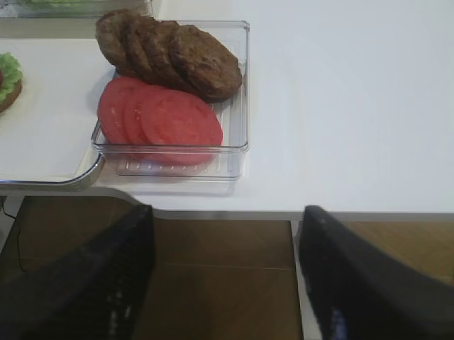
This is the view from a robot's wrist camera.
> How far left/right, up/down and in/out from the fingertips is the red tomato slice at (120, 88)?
97 millimeters to the left, then 12 millimeters up, then 217 millimeters forward.
